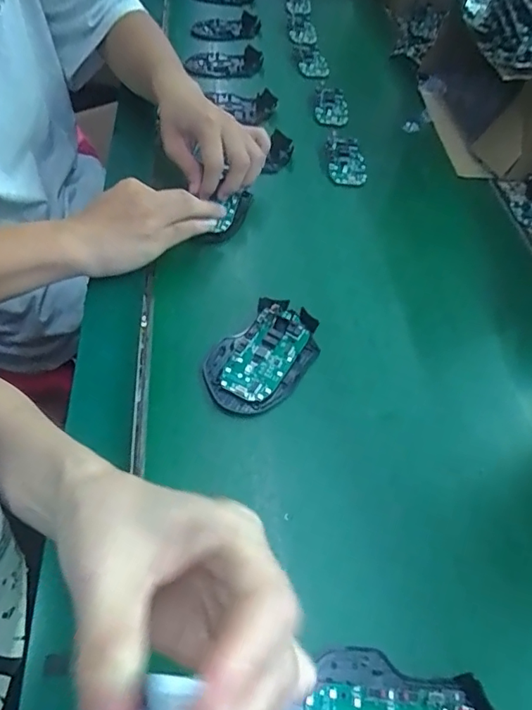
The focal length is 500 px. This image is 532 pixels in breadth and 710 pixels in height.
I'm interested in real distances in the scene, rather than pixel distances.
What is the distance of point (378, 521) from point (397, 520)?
0.02 metres

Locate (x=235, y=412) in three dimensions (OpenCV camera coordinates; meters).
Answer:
(-0.024, 0.044, 0.386)

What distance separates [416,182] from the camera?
643 millimetres

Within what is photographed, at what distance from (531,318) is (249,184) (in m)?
0.31

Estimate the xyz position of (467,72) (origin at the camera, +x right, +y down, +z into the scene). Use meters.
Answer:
(0.250, -0.350, 0.620)

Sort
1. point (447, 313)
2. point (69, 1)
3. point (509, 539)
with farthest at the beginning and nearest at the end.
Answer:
point (69, 1), point (447, 313), point (509, 539)

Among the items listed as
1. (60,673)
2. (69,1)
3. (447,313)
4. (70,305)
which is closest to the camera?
(60,673)

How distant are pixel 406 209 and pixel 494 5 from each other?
224 mm

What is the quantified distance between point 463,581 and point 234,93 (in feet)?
2.08

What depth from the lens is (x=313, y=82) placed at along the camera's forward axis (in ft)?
2.37

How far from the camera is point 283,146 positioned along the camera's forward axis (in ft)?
1.96

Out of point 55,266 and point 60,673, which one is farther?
point 55,266

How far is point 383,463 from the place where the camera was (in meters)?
0.43

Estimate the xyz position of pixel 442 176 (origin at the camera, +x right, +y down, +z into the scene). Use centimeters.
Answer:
(22.3, -22.5, 62.9)

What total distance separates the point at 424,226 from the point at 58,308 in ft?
1.55

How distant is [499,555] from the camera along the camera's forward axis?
0.40 metres

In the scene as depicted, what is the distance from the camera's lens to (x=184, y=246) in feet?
1.65

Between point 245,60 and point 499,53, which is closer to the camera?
point 499,53

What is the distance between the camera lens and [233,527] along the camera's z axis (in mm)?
172

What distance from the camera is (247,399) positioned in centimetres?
38.9

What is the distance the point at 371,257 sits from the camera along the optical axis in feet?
1.71

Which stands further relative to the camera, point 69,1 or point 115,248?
point 69,1

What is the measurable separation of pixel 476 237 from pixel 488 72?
0.19 meters
